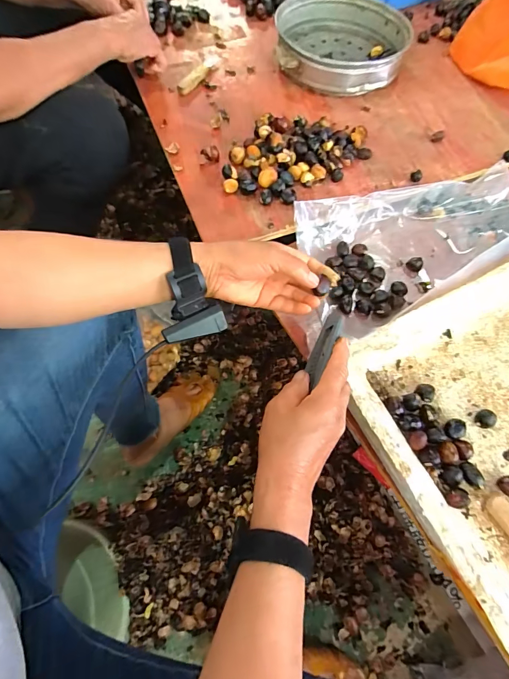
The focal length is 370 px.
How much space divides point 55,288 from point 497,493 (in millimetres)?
484

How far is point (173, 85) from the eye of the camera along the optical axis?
0.666 metres

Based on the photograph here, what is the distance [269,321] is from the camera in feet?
2.928

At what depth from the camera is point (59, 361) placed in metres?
0.385

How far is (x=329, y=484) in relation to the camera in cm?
69.0

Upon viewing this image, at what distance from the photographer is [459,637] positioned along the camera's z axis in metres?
0.649

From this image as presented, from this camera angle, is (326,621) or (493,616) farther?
(326,621)

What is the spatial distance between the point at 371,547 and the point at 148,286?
2.103ft

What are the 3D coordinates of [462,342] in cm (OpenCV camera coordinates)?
(27.0, 0.5, 46.2)

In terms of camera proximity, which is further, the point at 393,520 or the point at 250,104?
the point at 393,520

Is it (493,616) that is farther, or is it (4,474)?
(4,474)

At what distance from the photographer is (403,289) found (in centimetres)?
50.7

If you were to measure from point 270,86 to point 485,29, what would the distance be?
400 mm

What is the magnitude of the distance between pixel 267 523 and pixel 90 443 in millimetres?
632

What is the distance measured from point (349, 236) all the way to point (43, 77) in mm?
482

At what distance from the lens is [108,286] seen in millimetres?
349

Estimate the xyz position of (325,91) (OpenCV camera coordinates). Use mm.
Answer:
(129, -444, 654)

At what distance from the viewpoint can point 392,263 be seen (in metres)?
0.540

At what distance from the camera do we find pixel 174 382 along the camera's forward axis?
0.832m

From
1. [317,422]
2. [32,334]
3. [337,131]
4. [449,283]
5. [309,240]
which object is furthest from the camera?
[337,131]

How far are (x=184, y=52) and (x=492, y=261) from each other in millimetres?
678

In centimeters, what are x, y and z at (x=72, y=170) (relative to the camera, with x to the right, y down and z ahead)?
(-28.1, -26.2, 57.9)

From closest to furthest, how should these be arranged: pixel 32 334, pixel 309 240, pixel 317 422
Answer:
pixel 317 422, pixel 32 334, pixel 309 240
